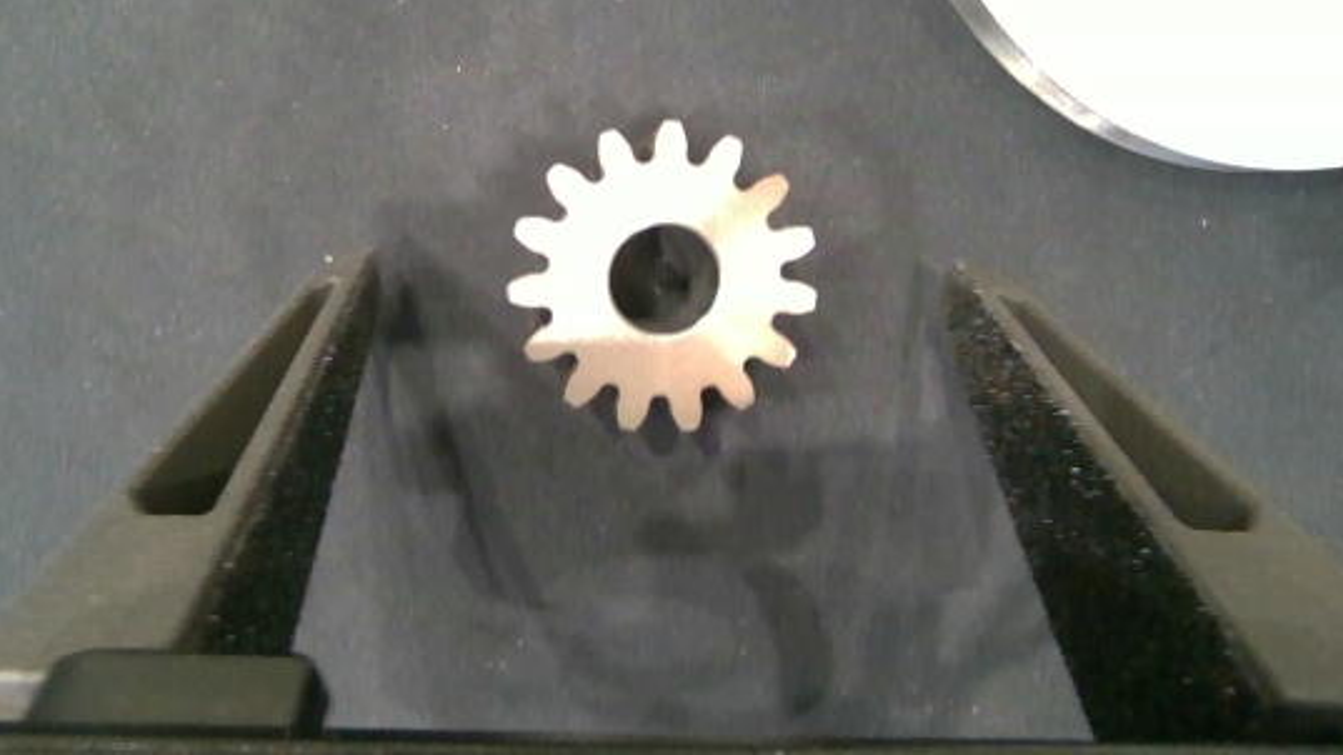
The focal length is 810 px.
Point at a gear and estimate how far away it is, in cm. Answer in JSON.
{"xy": [661, 291], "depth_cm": 13.4}
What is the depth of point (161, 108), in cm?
12.7
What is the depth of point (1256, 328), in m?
0.143
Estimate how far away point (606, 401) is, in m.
0.136
